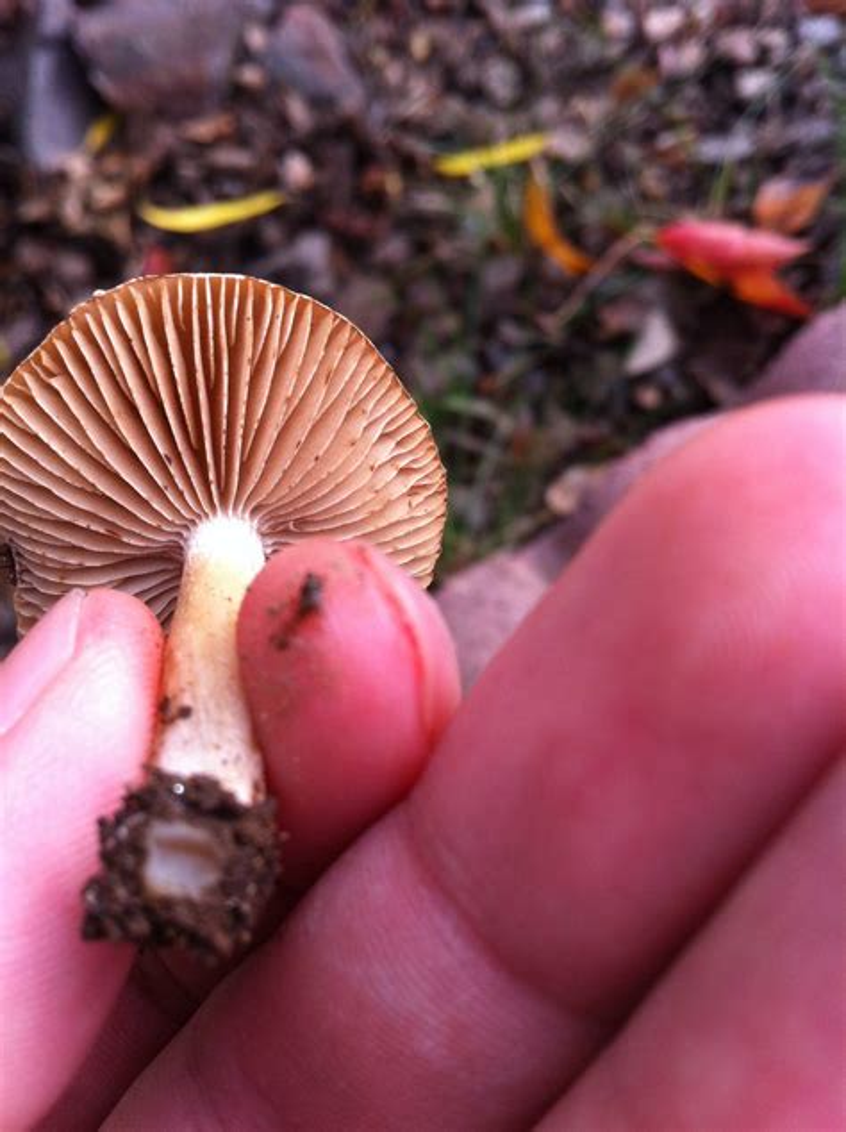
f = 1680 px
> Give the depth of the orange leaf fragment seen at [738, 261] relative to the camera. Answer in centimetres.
41.6 centimeters.
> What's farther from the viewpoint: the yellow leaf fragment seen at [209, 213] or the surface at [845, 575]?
The yellow leaf fragment seen at [209, 213].
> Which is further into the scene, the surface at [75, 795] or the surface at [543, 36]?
The surface at [543, 36].
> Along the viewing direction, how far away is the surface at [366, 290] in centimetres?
42.9 centimeters.
